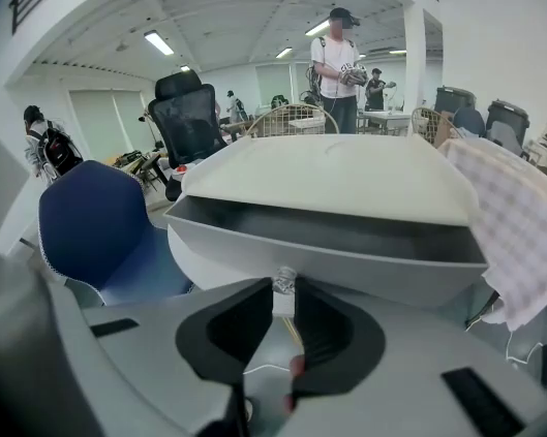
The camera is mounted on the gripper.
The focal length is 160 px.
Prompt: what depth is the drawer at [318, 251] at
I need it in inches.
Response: ~3.3 inches

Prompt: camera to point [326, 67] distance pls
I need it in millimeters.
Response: ~911 millimeters

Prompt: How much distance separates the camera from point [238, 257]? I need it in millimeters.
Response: ~123 millimeters

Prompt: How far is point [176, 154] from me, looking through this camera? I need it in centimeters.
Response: ~106.8 centimeters

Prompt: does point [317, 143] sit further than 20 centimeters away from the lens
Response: nope

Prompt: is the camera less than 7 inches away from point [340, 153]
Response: yep

